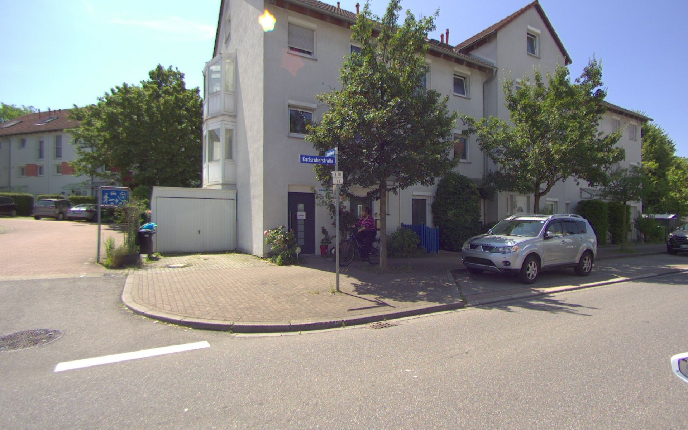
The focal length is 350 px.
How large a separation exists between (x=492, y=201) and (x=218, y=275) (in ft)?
42.7

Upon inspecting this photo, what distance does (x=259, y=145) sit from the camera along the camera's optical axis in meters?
11.4

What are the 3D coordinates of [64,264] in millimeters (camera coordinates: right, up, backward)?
(-7219, -1153, -9031)

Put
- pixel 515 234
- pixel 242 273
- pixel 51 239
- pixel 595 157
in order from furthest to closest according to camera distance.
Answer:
pixel 51 239 → pixel 595 157 → pixel 515 234 → pixel 242 273

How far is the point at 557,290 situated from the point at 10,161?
158 ft

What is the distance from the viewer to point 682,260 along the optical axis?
1324 centimetres

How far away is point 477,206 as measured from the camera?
14572 millimetres

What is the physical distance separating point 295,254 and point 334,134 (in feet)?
13.1

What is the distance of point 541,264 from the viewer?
363 inches

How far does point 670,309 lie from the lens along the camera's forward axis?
604 centimetres

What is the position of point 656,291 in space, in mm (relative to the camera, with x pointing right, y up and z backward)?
(6751, -1547, -7687)

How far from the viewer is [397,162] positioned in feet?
28.3

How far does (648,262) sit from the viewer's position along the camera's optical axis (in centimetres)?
1248

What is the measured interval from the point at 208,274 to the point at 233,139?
8.06 m

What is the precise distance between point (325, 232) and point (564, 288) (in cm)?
715

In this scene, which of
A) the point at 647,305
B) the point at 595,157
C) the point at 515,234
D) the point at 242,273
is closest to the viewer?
the point at 647,305

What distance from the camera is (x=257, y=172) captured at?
1172 cm

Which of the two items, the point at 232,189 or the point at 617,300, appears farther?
the point at 232,189

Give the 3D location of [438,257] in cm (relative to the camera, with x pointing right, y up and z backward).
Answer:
(309, -129, -1185)

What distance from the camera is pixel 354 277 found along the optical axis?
8.30m

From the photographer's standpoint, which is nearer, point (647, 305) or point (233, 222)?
point (647, 305)

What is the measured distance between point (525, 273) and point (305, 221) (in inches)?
274
